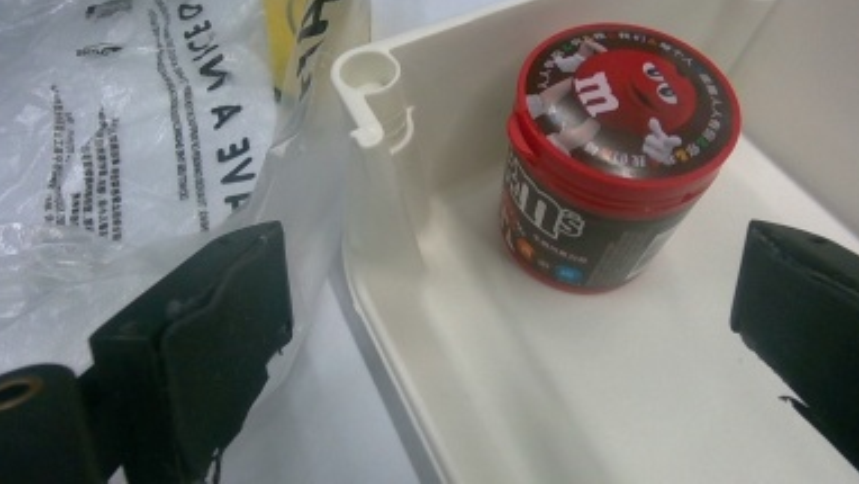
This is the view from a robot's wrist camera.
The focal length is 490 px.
teleop here, will the red lid fit between the pads at 3 inches open?
(a) Yes
(b) No
(a) Yes
